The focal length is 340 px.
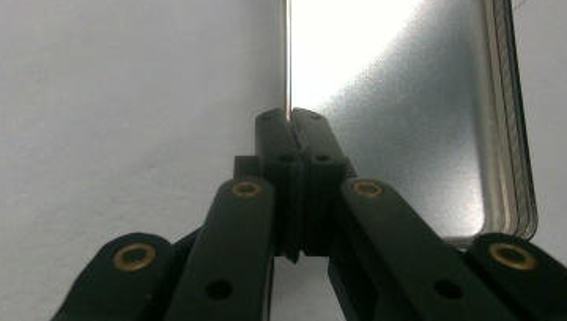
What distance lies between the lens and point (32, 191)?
11.0 cm

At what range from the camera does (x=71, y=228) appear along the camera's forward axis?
0.110 m

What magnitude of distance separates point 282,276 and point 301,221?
41 mm

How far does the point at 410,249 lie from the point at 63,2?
0.153m

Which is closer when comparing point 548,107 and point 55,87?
point 55,87

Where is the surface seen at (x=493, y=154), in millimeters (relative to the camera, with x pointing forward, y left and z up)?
(144, -86, 2)

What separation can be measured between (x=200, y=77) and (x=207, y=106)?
0.041 ft

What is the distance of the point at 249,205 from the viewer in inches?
2.91

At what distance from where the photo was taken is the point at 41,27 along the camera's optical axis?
0.418ft

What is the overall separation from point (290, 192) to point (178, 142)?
0.058m

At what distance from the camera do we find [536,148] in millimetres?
156

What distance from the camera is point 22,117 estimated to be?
4.59 inches

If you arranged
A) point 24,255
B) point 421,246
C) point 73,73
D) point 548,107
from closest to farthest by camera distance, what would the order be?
point 421,246
point 24,255
point 73,73
point 548,107

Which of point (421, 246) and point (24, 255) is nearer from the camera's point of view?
point (421, 246)

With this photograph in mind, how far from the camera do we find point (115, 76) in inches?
5.04

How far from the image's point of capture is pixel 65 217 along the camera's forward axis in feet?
0.362

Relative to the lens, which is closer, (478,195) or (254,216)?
(254,216)

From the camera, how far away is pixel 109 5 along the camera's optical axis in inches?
5.34

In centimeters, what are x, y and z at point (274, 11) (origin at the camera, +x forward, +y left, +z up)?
(15.0, 0.4, 6.5)

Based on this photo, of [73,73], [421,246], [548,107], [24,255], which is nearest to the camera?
[421,246]

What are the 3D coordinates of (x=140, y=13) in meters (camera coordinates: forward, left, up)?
(0.138, 0.058, 0.060)

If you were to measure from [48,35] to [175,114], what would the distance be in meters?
0.058

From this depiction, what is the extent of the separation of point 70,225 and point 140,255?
0.067m
